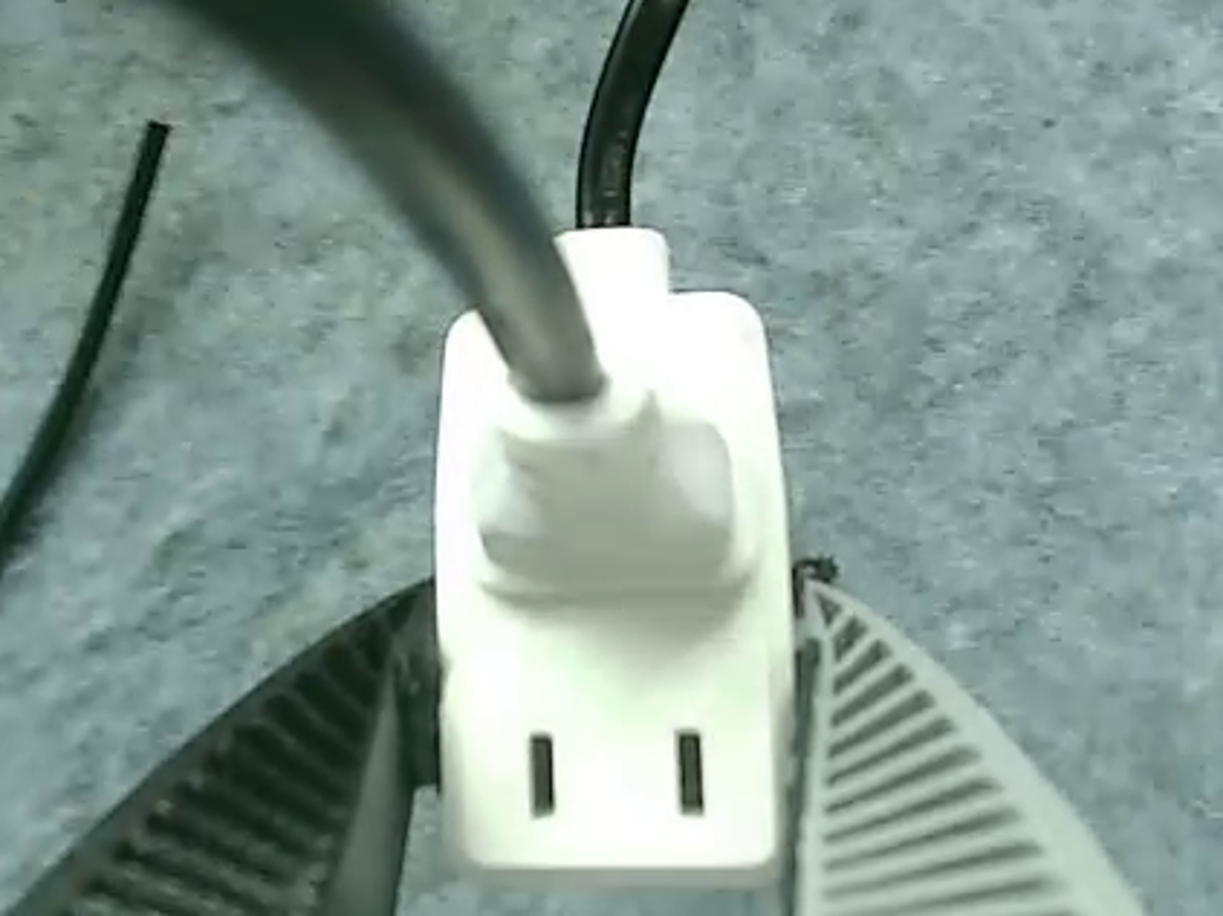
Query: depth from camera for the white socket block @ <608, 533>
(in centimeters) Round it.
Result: 10 cm
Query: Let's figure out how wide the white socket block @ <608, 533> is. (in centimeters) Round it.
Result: 3 cm
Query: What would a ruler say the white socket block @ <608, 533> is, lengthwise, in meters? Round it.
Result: 0.05 m
